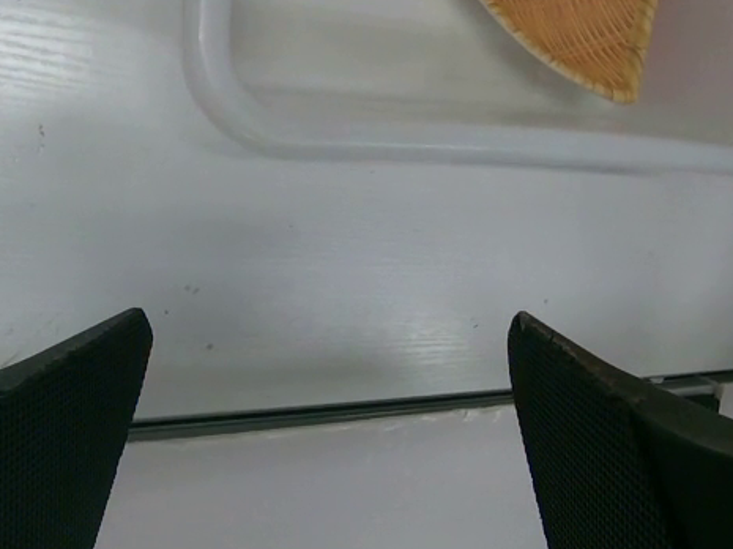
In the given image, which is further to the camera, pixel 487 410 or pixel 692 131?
pixel 487 410

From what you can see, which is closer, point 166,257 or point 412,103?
point 166,257

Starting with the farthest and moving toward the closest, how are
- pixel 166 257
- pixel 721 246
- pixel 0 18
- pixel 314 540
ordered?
pixel 721 246 > pixel 314 540 > pixel 166 257 > pixel 0 18

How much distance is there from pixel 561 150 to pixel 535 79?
15.2cm

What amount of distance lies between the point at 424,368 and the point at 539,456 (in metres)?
0.350

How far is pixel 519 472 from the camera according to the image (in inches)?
21.41

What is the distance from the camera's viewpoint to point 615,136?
340 millimetres

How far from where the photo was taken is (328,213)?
0.405 metres

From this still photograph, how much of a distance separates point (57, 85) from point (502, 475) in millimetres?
444

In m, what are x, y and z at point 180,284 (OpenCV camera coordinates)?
(-0.113, 0.006, 0.372)

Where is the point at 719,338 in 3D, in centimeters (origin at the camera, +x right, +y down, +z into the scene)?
(35.9, 6.4, 63.8)

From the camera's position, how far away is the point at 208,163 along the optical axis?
0.362 m

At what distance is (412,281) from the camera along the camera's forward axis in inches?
17.70

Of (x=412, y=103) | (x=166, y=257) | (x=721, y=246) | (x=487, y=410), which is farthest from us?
(x=721, y=246)

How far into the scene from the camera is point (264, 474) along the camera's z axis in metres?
0.426

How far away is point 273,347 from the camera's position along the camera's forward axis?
1.351ft

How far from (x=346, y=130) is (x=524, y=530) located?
1.466 feet

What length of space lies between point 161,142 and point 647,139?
27.6 centimetres

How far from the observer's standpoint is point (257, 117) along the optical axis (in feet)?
0.814

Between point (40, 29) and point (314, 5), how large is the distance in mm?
153

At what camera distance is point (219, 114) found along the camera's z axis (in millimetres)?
245

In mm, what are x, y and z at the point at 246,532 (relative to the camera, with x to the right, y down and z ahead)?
(-83, 178, 432)

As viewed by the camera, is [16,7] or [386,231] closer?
[16,7]
